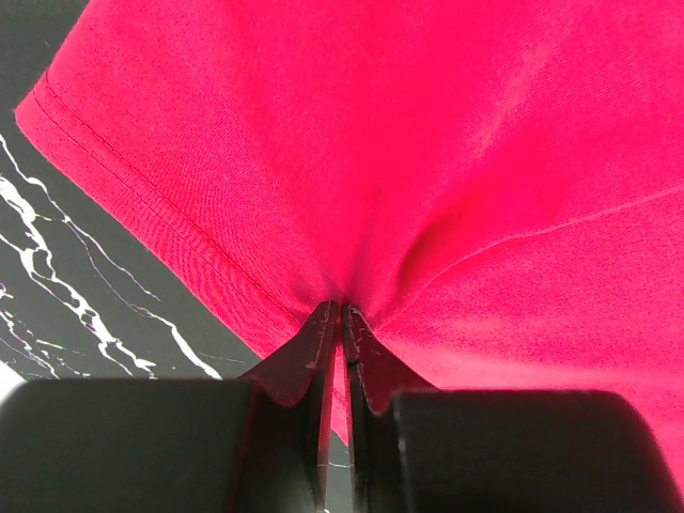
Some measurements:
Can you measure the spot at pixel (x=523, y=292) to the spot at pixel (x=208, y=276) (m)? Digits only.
0.107

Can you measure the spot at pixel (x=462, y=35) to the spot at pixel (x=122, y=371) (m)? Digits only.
0.224

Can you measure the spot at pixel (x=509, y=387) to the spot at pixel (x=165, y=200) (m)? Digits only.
0.140

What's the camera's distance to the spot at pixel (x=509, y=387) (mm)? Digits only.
155

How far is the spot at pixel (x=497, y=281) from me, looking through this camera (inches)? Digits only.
5.0

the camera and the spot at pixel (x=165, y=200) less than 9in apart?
Yes

